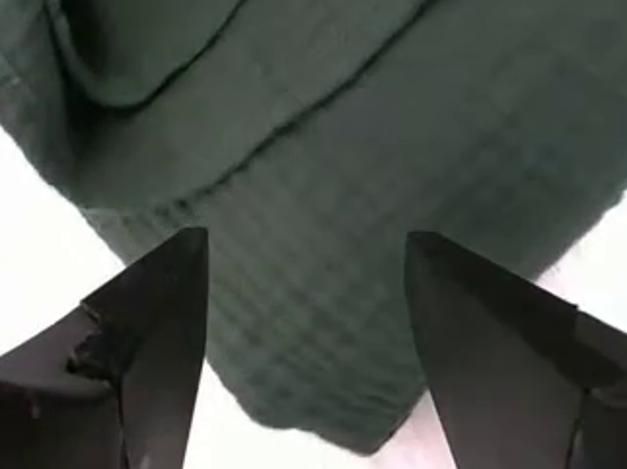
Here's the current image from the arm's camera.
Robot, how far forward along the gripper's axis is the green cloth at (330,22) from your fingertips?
approximately 5.3 cm
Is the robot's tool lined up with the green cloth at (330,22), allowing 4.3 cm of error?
yes
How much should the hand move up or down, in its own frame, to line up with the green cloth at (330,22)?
up: 3.2 cm
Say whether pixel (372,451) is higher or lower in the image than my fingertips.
lower
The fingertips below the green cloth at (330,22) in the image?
yes
